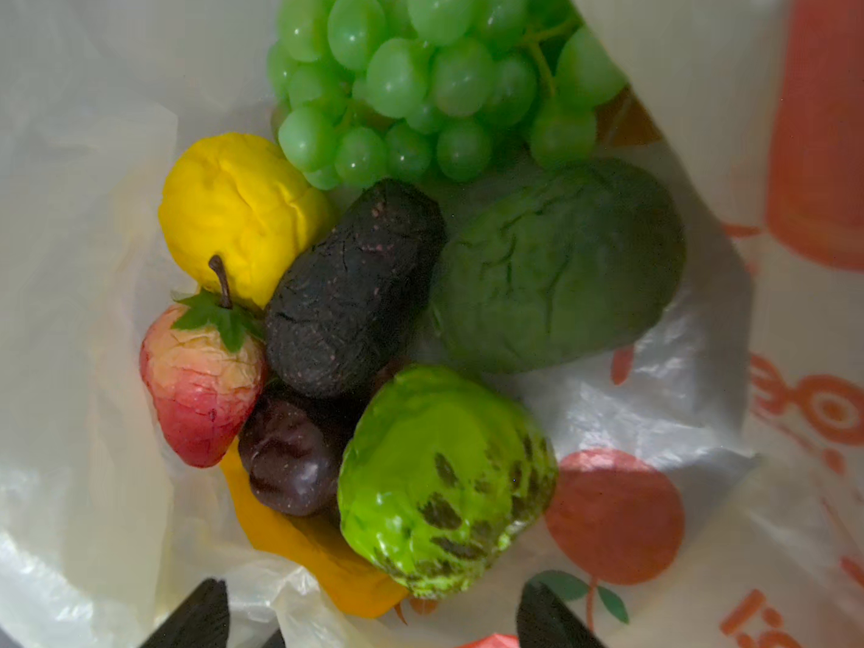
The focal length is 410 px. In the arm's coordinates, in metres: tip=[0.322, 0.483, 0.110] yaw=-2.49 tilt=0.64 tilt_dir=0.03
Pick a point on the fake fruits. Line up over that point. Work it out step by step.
Fake fruits: pixel (385, 317)
Where the gripper would land: (420, 542)
Gap right in the picture: about -0.026 m
Gap up in the picture: about 0.060 m
Picture right, in the arm's axes = (cos(yaw), sin(yaw)) = (cos(-2.49), sin(-2.49)) = (-0.795, -0.606)
Picture up, in the arm's axes = (-sin(yaw), cos(yaw)) = (0.606, -0.795)
Move = gap right * picture right + gap up * picture up = -0.026 * (-0.795, -0.606) + 0.060 * (0.606, -0.795) = (0.057, -0.032) m
New position = tip + move = (0.322, 0.483) + (0.057, -0.032) = (0.379, 0.451) m
Length of the move = sqrt(0.057^2 + (-0.032)^2) = 0.065 m
Lined up before moving (within 0.02 m)? 0.065 >= 0.02, so no
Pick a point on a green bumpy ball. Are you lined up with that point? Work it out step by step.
Green bumpy ball: pixel (440, 482)
Where the gripper would land: (420, 542)
Gap right in the picture: about 0.004 m
Gap up in the picture: about 0.016 m
Picture right, in the arm's axes = (cos(yaw), sin(yaw)) = (cos(-2.49), sin(-2.49)) = (-0.795, -0.606)
Picture up, in the arm's axes = (-sin(yaw), cos(yaw)) = (0.606, -0.795)
Move = gap right * picture right + gap up * picture up = 0.004 * (-0.795, -0.606) + 0.016 * (0.606, -0.795) = (0.007, -0.015) m
New position = tip + move = (0.322, 0.483) + (0.007, -0.015) = (0.329, 0.468) m
Length of the move = sqrt(0.007^2 + (-0.015)^2) = 0.017 m
Lined up (within 0.02 m)? 0.017 < 0.02, so yes
